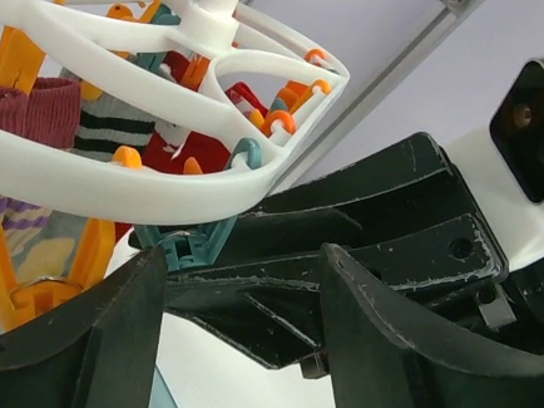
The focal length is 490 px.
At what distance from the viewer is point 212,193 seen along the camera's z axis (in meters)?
0.119

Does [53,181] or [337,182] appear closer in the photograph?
[53,181]

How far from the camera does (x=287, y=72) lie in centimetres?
23.5

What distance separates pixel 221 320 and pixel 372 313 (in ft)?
0.348

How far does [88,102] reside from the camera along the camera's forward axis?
273 mm

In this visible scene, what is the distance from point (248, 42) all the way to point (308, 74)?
38 mm

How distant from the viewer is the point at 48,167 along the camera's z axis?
0.093 meters

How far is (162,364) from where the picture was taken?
587 mm

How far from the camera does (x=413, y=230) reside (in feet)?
0.646

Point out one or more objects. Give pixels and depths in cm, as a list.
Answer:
- striped sock (112, 124): 29.3 cm
- maroon ribbed sock (19, 98): 21.6 cm

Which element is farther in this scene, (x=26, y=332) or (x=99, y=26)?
(x=99, y=26)

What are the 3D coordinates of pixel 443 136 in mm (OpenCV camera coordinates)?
(252, -101, 742)

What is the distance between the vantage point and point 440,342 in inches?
3.13

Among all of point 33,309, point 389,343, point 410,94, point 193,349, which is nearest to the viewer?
point 389,343

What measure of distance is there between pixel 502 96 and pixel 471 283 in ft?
1.976

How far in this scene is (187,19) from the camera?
0.672ft

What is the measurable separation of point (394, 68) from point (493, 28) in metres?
0.135

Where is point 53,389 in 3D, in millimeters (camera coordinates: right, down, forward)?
(-30, 25, 64)
